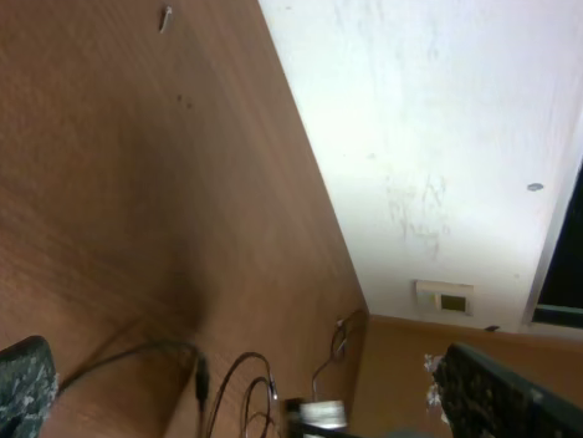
the spot at (537, 98) camera distance: 53.1 centimetres
measured depth of the spot at (455, 128): 59.8 centimetres
estimated depth of the spot at (29, 222): 24.1 centimetres
lens-to-spot at (347, 261) distance: 94.8 centimetres
